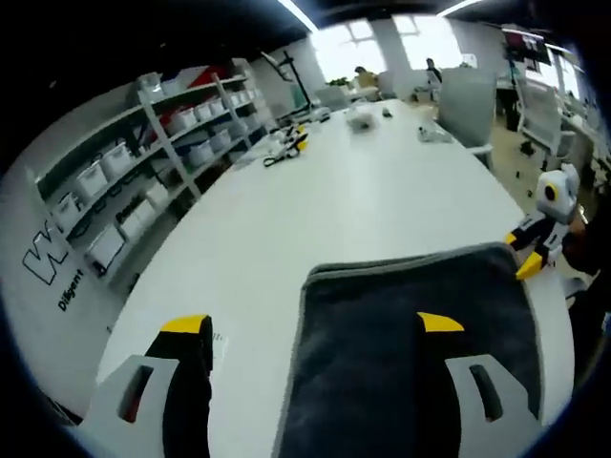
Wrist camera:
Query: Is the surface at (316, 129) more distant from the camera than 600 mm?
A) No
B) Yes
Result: B
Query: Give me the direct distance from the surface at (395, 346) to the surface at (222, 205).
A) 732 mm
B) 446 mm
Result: A
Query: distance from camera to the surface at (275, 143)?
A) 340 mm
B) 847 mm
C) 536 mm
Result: B
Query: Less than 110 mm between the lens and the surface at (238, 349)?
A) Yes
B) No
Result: B
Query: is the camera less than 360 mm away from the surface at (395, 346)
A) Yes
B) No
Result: A
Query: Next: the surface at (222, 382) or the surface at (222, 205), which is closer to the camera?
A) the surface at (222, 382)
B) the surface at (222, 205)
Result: A
